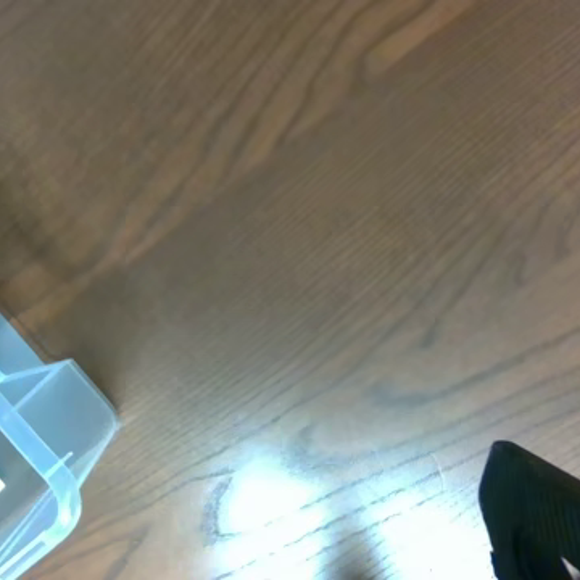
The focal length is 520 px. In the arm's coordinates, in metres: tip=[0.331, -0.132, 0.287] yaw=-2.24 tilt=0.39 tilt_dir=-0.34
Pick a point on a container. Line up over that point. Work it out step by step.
Container: at (33, 410)
Where the gripper would land: (280, 312)
Offset right in the picture: about -0.144 m
Offset up in the picture: about -0.052 m
Picture right, in the arm's axes = (cos(yaw), sin(yaw)) = (cos(-2.24), sin(-2.24)) = (-0.620, -0.784)
Picture up, in the arm's axes = (-sin(yaw), cos(yaw)) = (0.784, -0.620)
Move = offset right * picture right + offset up * picture up = -0.144 * (-0.620, -0.784) + (-0.052) * (0.784, -0.620) = (0.049, 0.145) m
Target = tip + move = (0.331, -0.132) + (0.049, 0.145) = (0.380, 0.013) m
Length of the move = sqrt(0.049^2 + 0.145^2) = 0.153 m
Lined up already (within 0.02 m)? 0.153 >= 0.02, so no
